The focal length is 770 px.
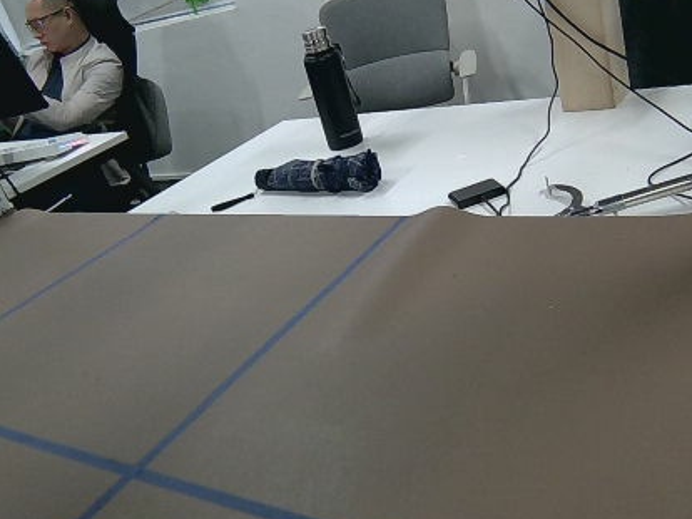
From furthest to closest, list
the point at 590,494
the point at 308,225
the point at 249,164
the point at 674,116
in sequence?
the point at 249,164 > the point at 674,116 > the point at 308,225 > the point at 590,494

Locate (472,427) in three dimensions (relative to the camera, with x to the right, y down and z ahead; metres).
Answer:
(0.082, 0.109, 0.499)

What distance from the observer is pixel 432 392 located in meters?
0.547

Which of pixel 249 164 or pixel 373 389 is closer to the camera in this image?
pixel 373 389

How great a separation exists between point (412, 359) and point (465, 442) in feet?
0.365

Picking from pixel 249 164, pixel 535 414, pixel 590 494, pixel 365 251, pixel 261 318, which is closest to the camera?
pixel 590 494

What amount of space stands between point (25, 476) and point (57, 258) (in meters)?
0.490

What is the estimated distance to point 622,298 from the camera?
578 millimetres

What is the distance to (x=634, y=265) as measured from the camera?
614 millimetres

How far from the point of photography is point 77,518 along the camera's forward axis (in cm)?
54.3

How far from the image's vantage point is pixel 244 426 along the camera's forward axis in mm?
578

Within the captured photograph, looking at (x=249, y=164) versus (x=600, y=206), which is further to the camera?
(x=249, y=164)

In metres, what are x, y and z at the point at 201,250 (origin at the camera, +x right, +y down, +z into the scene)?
(-0.170, -0.011, 0.924)

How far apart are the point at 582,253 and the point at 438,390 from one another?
0.202 m

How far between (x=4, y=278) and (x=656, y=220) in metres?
0.807

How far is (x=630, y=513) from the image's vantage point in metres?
0.402

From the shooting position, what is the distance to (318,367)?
0.621 m

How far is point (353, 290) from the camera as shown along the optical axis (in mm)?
721

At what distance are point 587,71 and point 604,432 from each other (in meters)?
0.919

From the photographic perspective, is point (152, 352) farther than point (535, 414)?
Yes

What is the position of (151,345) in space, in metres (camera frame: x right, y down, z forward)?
(-0.182, 0.081, 0.740)

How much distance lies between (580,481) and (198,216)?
0.710m

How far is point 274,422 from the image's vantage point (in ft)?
1.876
